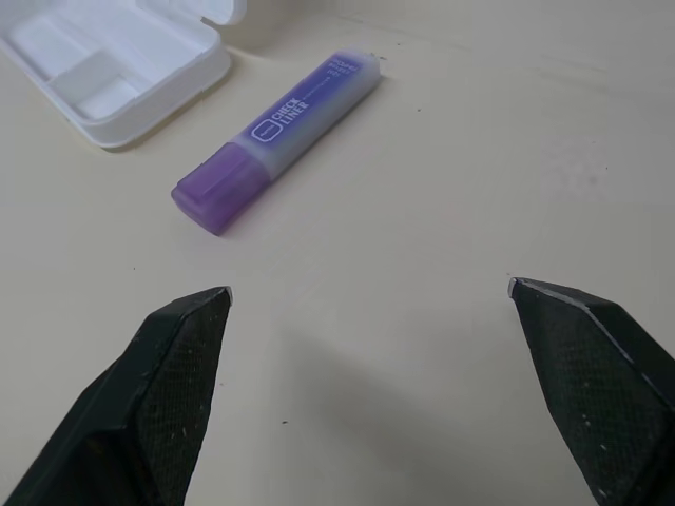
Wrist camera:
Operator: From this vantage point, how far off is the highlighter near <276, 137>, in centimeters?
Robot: roughly 17.5 centimeters
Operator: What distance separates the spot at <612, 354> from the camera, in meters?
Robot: roughly 0.066 meters
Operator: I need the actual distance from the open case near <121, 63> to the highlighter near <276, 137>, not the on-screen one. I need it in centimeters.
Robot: roughly 12.5 centimeters
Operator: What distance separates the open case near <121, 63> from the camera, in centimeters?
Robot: roughly 23.2 centimeters
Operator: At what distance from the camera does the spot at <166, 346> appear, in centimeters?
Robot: roughly 6.7 centimeters
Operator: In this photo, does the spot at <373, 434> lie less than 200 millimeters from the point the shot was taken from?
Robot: yes
